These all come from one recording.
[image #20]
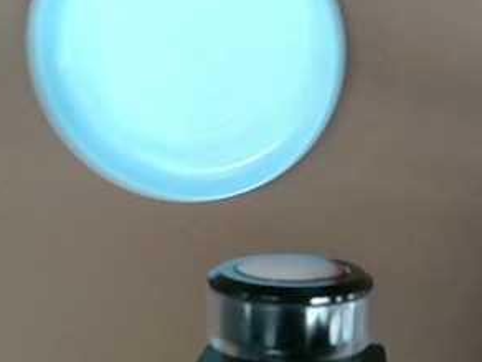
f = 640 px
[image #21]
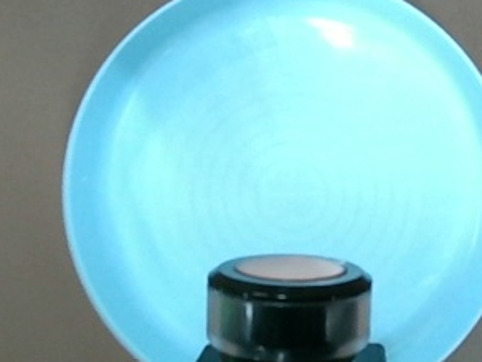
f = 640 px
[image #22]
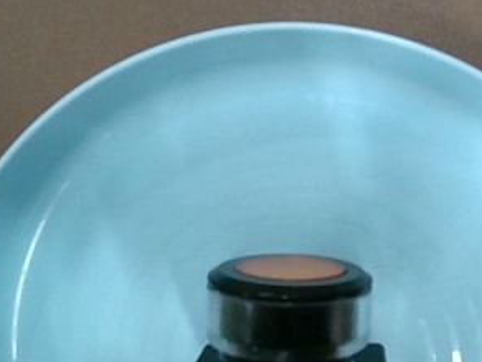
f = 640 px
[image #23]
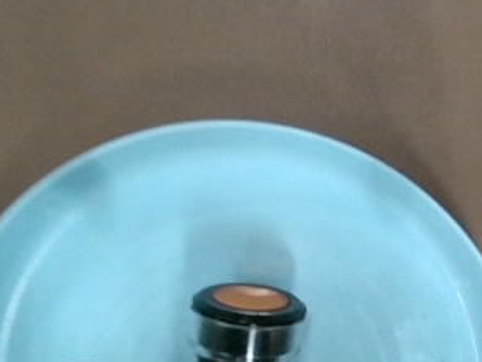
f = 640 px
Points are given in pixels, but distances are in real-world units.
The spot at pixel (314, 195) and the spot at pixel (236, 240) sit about 2.9 centimeters from each other.
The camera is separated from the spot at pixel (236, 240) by 21.1 centimeters.
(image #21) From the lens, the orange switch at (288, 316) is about 12.5 centimeters away.
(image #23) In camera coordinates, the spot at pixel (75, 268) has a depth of 21.7 centimeters.
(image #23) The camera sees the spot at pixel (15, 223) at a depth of 20.7 centimeters.
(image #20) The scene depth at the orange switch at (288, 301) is 12.7 centimeters.
